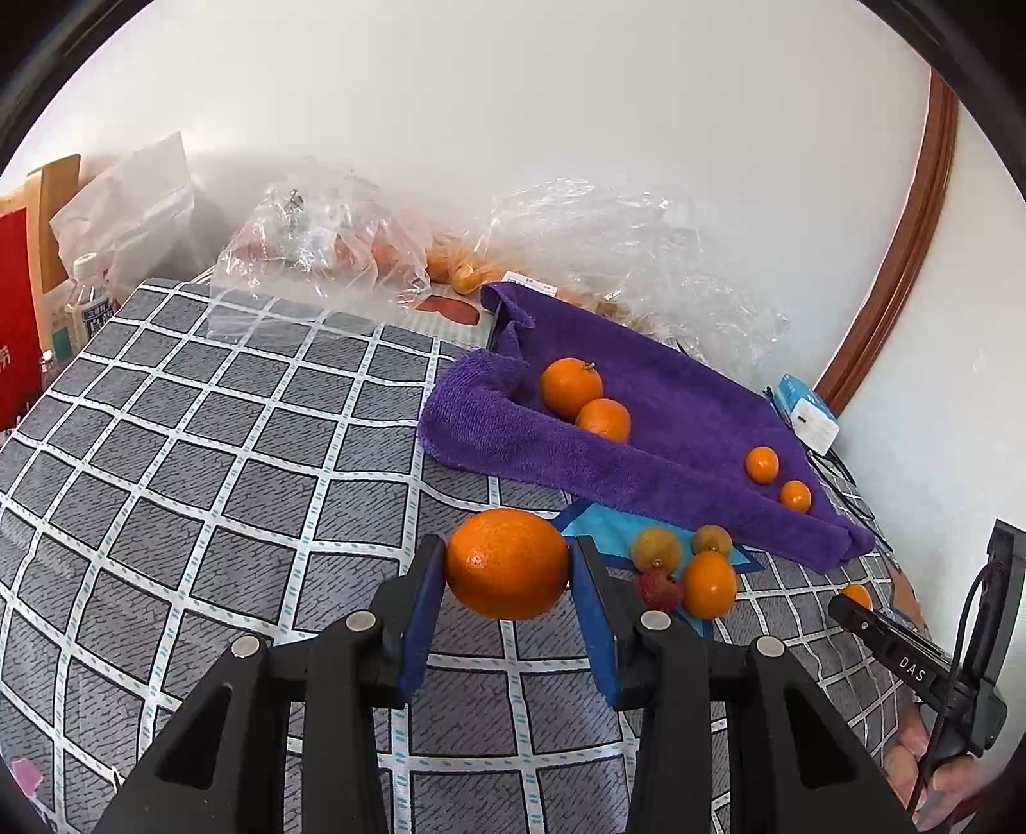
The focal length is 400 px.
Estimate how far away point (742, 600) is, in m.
0.195
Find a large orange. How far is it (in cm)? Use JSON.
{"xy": [507, 560], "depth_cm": 10.3}
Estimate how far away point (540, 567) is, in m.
0.104
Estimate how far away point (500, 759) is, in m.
0.099
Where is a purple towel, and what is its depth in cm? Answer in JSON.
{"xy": [486, 421], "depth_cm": 18.8}
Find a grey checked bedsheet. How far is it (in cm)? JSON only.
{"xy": [193, 491], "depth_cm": 12.8}
